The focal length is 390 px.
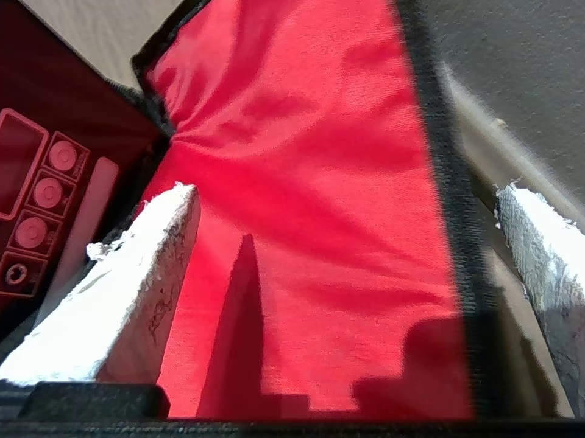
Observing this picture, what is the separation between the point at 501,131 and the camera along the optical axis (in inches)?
6.21

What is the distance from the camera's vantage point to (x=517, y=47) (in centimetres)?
13.2

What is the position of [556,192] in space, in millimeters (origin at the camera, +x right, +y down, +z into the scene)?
(105, -11, 150)

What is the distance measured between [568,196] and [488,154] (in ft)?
0.128

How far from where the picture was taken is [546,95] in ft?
0.419

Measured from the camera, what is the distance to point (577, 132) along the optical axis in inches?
4.89

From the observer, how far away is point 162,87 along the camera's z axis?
24.8cm

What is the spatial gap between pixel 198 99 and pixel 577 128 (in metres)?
0.186

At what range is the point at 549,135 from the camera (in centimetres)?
13.6

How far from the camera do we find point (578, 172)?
134 millimetres

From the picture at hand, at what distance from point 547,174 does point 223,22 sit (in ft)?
0.589

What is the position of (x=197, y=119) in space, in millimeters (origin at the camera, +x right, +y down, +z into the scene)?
(-53, -57, 229)

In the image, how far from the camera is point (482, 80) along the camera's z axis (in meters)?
0.153

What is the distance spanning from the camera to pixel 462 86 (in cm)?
16.7

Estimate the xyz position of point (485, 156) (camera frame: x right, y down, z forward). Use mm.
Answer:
(88, -29, 175)
